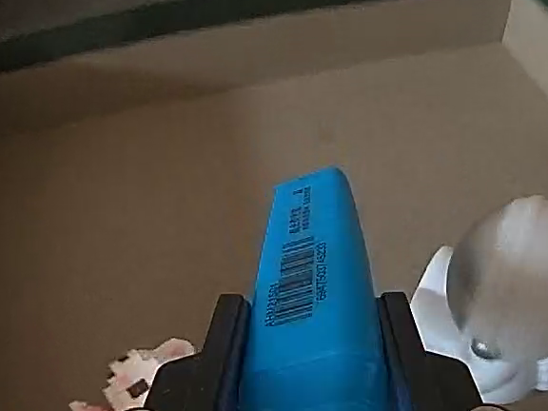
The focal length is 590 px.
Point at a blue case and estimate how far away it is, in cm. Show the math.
Pixel: (317, 374)
Edge pixels: (245, 360), (384, 360)
Apparent size = 384 - 245 = 139 px
Physical size ~ 2.3 cm
Distance from the camera = focal length * physical size / apparent size = 590 * 2.3 / 139 = 9.8 cm
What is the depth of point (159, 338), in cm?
18.8
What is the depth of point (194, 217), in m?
0.225
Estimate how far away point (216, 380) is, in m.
0.086
